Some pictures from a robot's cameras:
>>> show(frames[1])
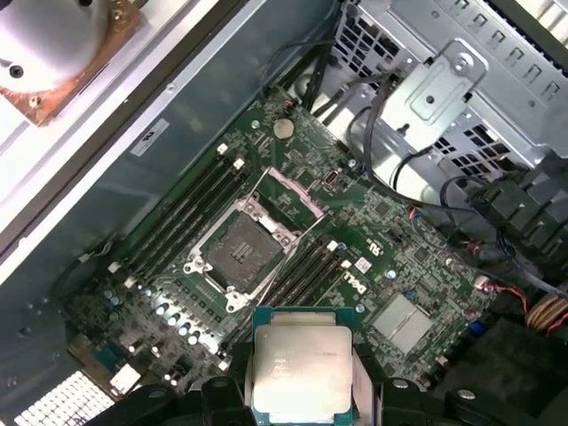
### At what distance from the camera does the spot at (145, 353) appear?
333 millimeters

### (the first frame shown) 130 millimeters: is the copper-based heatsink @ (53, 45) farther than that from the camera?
yes

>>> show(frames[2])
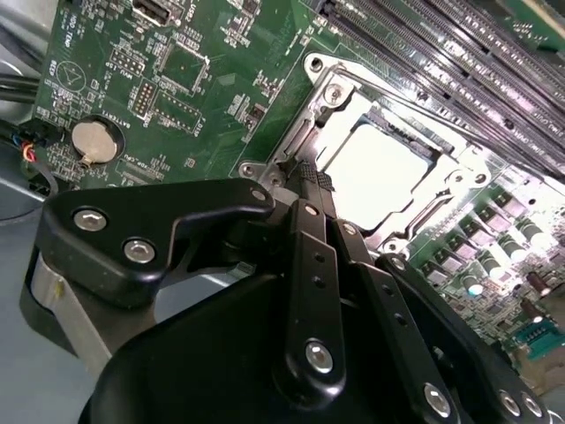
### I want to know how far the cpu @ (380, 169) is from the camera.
155 millimeters

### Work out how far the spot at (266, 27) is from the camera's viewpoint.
135 millimeters

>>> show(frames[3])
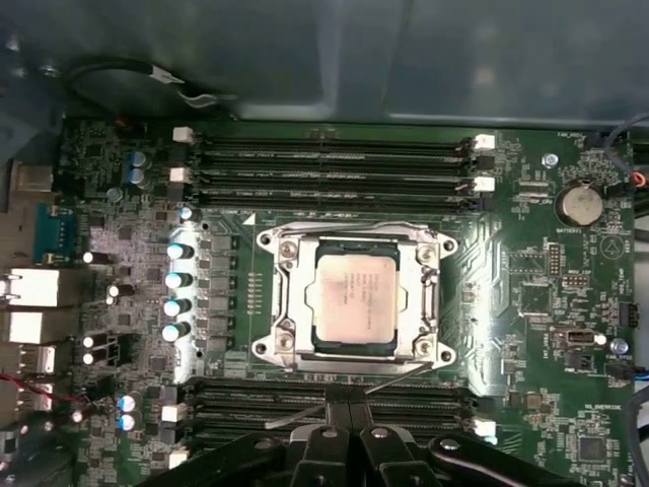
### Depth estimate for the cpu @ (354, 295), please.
198 millimeters

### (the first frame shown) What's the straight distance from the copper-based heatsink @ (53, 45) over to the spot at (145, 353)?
291 millimeters

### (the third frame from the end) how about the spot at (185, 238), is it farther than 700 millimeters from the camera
no

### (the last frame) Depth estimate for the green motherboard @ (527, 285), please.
205 millimeters

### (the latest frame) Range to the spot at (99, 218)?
210 millimeters

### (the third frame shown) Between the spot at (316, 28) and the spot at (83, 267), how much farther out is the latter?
70 millimeters

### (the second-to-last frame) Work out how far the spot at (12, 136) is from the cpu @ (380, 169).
156 millimeters

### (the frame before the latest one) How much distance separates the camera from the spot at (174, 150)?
162 millimeters

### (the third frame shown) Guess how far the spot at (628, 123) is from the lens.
180 millimeters

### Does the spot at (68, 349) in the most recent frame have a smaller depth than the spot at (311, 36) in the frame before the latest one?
no

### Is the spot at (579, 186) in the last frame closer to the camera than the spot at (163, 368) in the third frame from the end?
yes

